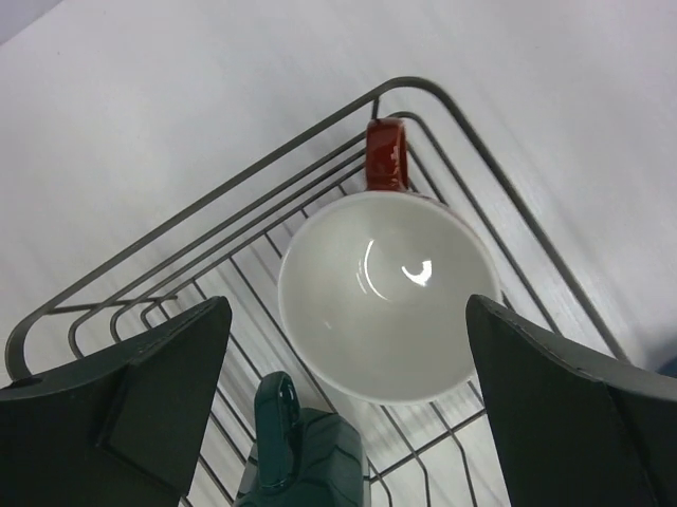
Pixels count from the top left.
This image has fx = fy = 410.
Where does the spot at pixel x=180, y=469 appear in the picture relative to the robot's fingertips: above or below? below
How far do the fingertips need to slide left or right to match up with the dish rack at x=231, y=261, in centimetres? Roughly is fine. 8 cm left
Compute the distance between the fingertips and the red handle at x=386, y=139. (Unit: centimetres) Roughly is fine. about 9 cm
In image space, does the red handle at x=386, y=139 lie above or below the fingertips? above
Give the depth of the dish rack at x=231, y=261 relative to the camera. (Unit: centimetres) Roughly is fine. about 30 cm
